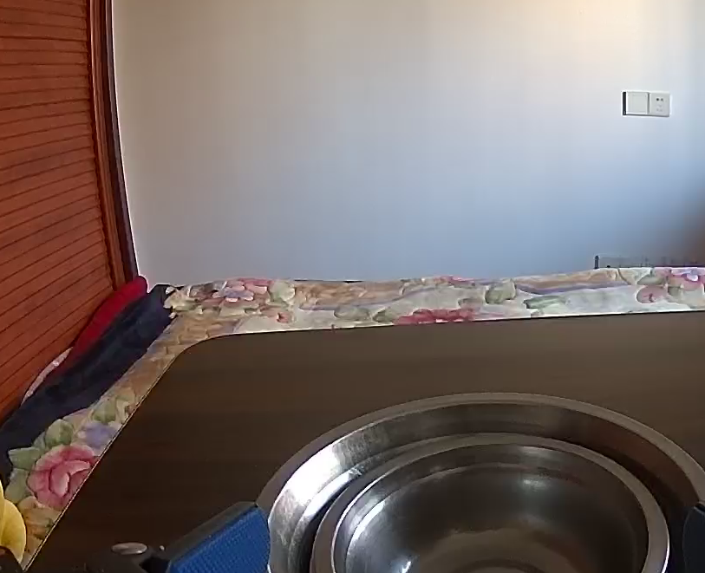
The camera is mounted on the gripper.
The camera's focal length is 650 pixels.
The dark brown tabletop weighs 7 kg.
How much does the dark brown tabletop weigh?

The dark brown tabletop weighs 7 kg.

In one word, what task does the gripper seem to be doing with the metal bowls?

Stacking

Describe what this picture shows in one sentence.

Two shiny metal bowls, one inside the other, sit on a dark brown tabletop between blue-and-black gripper fingers, with floral fabric, a reddish slatted panel and a pale wall behind.

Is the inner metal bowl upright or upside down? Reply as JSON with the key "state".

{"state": "upright"}

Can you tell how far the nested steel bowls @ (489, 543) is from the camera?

26 centimeters.

